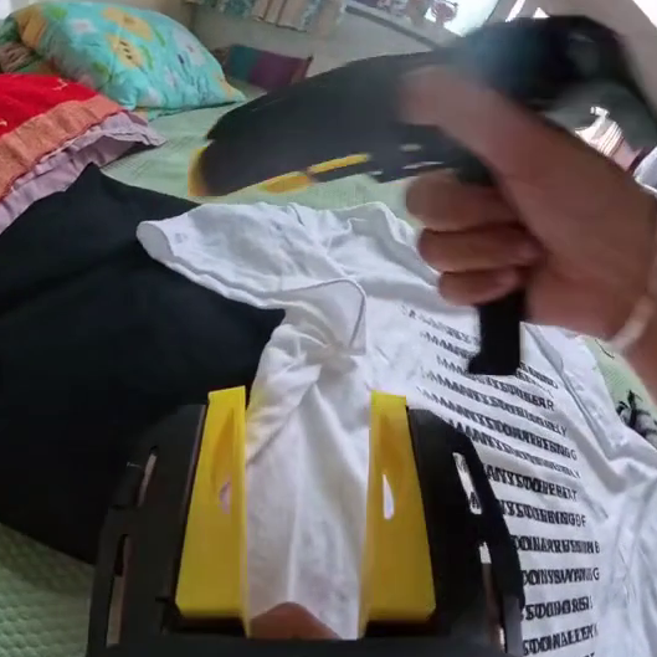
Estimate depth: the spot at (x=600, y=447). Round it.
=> Looking through the camera, the spot at (x=600, y=447) is about 0.36 metres away.
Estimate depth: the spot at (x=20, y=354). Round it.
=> Looking through the camera, the spot at (x=20, y=354) is about 0.16 metres away.
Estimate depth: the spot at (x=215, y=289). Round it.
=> Looking through the camera, the spot at (x=215, y=289) is about 0.26 metres away.
